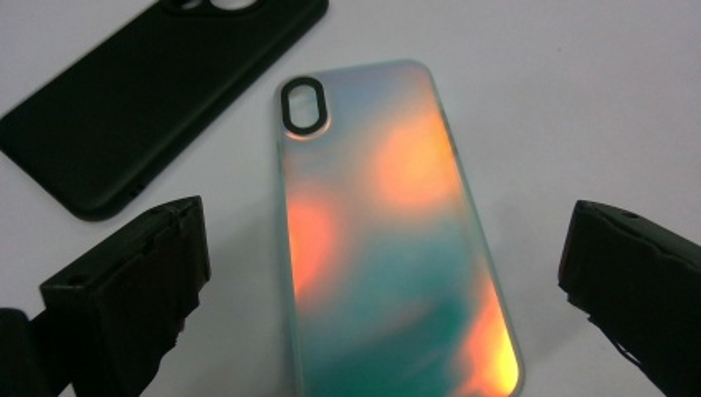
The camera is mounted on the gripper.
distance camera the point at (283,166)
Seen from the camera, the point at (283,166) lies at a depth of 0.150 meters.
How far apart are the point at (503,83) and the point at (538,159) in real space, point to point?
In the real scene, the point at (503,83) and the point at (538,159) are separated by 0.043 meters, point to point.
The point at (634,50) — depth?
From where the picture was taken, the point at (634,50) is about 0.180 meters away.
